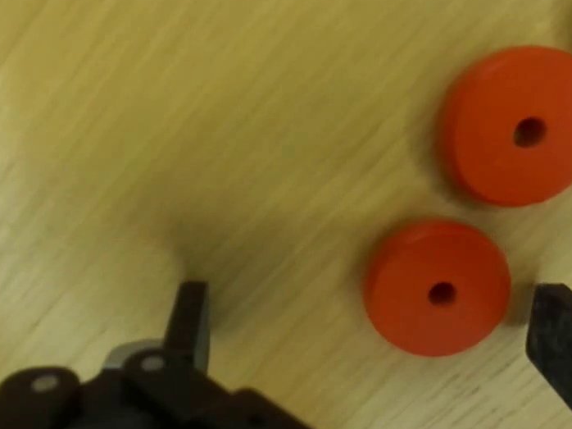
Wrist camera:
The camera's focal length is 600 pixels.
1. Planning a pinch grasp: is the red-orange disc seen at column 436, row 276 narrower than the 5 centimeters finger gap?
Yes.
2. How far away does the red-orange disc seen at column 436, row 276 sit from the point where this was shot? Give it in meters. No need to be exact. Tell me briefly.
The red-orange disc seen at column 436, row 276 is at a depth of 0.15 meters.
